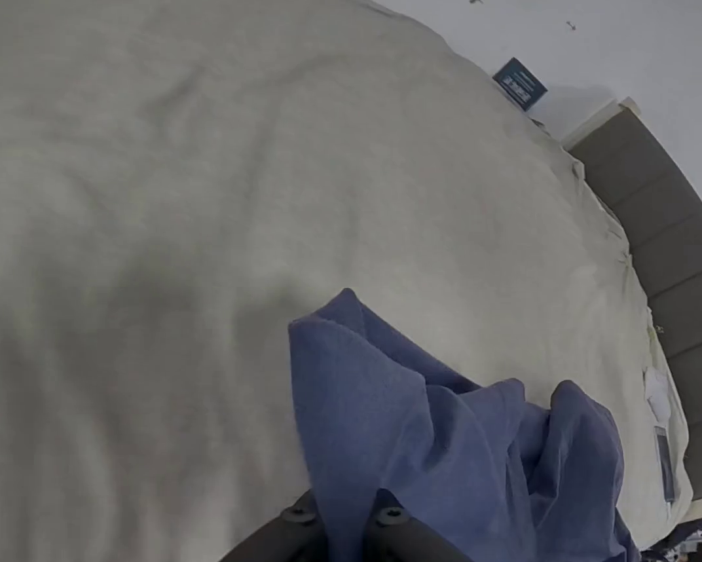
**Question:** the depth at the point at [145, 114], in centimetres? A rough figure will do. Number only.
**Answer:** 21

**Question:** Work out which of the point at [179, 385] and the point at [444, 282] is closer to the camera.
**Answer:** point at [179, 385]

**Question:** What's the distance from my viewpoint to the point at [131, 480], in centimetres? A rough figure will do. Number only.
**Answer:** 12

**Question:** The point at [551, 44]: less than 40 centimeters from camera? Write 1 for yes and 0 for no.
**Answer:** 0

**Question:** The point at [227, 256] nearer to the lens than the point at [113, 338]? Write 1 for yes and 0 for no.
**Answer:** 0

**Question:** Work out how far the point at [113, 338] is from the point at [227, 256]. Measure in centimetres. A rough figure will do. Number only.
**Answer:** 8

